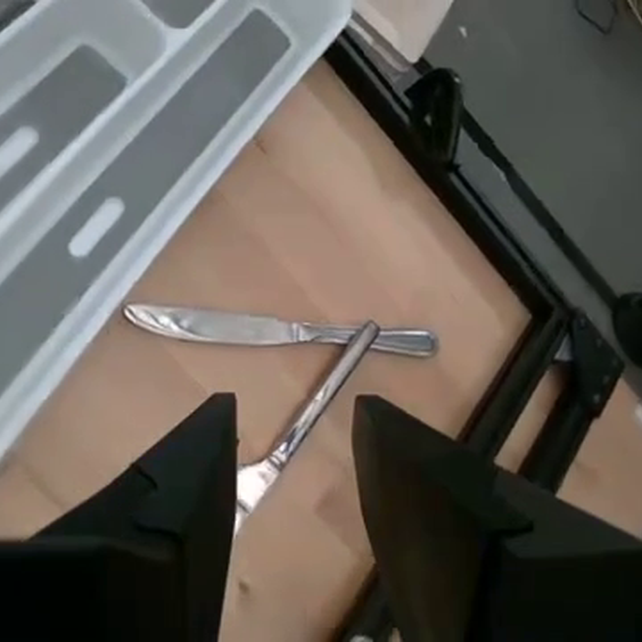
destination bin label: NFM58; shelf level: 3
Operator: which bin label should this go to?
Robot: it should go to the bin labelled NFM58.
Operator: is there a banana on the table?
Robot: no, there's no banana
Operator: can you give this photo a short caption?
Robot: two pieces of metal cutlery lie crossed on a wooden surface beside a grey and white tray.
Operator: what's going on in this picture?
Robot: a black gripper is over a wooden surface with two crossed metal utensils, next to a grey and white tray and a black metal frame.
Operator: Compute the lateral displacement of the point at pixel x=307, y=414 from the center of the fingertips. Report lengths in cm.
Robot: Right: 2.4 centimeters
Operator: What is the remaining forward travel for the fingers to reach the knife at pixel x=277, y=329? Report lengths in cm.
Robot: 23.3 centimeters
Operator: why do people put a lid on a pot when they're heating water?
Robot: the lid keeps the heat in, so the water boils faster.
